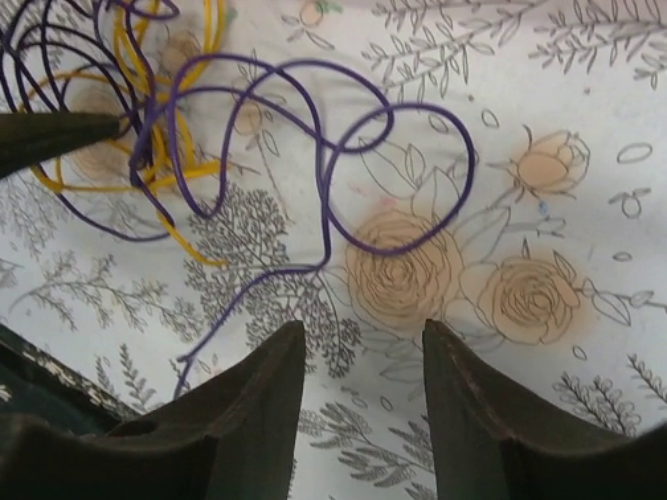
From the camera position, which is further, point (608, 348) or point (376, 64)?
point (376, 64)

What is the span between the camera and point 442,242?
0.159 m

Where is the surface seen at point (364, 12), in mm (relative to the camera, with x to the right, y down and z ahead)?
(10, -74, 163)

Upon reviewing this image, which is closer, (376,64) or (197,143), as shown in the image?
(376,64)

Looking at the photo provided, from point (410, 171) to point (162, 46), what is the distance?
0.368 ft

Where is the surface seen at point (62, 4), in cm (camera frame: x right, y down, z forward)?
(-11.4, -10.3, 22.9)

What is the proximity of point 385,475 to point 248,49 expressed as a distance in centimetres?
15.7

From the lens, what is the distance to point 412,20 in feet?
0.512

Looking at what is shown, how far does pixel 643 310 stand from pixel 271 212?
0.402 ft

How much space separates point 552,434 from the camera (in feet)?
0.226

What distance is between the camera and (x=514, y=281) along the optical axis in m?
0.150

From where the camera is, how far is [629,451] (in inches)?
1.47

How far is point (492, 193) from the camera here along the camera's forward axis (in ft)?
0.492

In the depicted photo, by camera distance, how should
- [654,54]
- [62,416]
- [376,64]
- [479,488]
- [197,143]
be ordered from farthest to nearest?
[62,416] → [197,143] → [376,64] → [654,54] → [479,488]

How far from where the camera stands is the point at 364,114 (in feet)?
0.548

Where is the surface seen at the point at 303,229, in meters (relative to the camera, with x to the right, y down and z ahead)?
(-0.010, -0.007, 0.183)

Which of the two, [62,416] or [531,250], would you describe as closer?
[531,250]

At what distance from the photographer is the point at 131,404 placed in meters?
0.239

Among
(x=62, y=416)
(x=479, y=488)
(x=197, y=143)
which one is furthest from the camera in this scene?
(x=62, y=416)

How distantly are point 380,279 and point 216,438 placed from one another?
10.8 cm

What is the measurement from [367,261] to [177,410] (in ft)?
0.319

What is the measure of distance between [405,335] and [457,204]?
0.046m

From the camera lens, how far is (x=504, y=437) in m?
0.067
